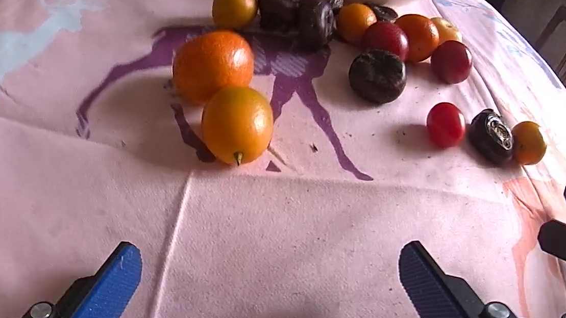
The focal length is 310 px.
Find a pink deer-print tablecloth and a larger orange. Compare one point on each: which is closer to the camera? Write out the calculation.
Pink deer-print tablecloth: pixel (274, 256), depth ≈ 13.0 cm
Larger orange: pixel (214, 66), depth ≈ 15.3 cm
Comparison: 13.0 < 15.3
Closer to the camera: pink deer-print tablecloth
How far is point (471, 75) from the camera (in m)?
0.27
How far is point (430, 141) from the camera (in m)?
0.20
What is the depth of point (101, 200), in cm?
13.5
